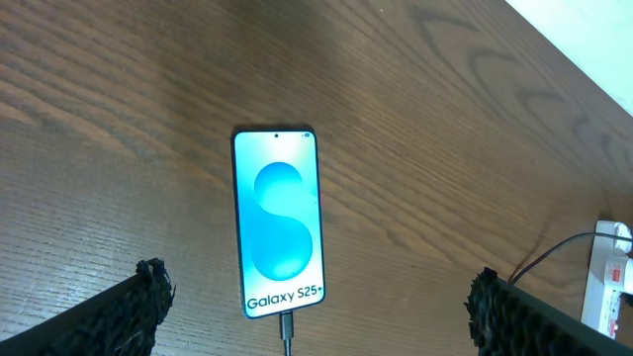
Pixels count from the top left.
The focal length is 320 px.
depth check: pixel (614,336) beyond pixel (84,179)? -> yes
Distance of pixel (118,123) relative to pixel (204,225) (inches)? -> approximately 3.9 inches
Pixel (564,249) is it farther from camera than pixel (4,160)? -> yes
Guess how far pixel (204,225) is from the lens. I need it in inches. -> approximately 10.1 inches
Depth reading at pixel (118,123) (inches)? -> approximately 9.1 inches
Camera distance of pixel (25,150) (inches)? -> approximately 8.2 inches
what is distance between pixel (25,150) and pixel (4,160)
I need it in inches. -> approximately 0.5 inches
